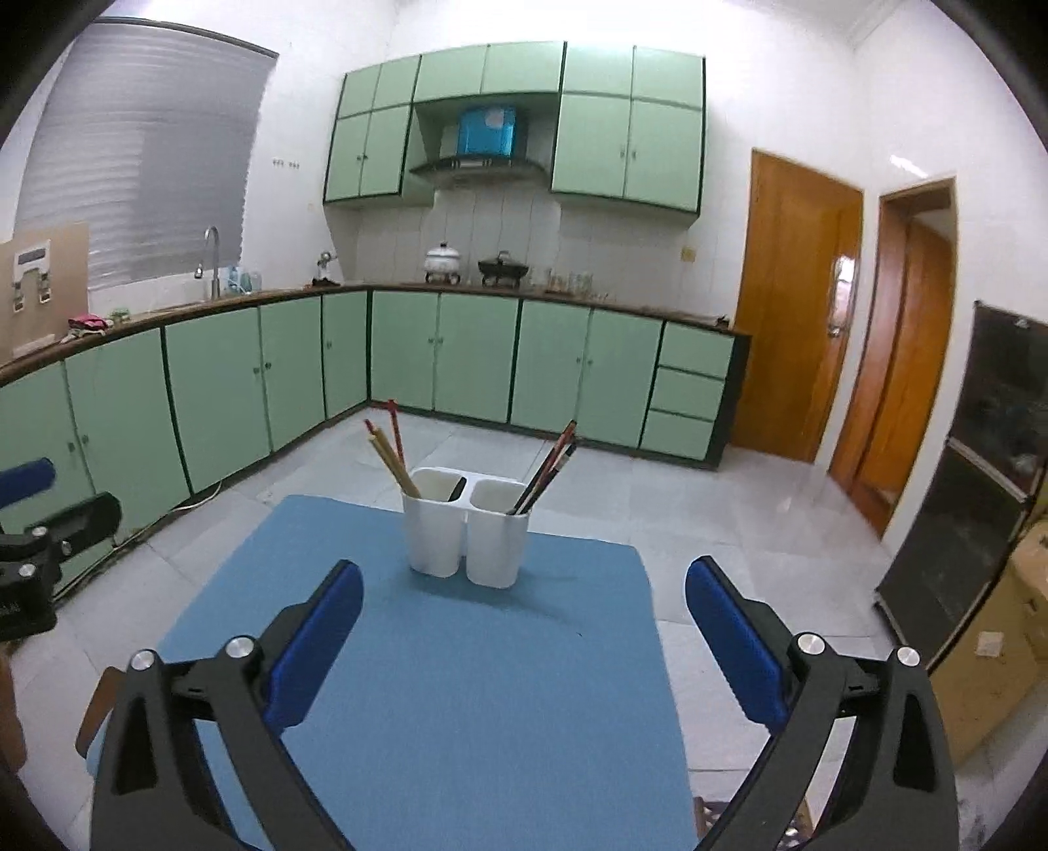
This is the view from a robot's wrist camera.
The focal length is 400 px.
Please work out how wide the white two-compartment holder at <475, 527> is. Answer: 14.5 centimeters
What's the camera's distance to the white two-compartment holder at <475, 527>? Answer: Maybe 44.7 centimeters.
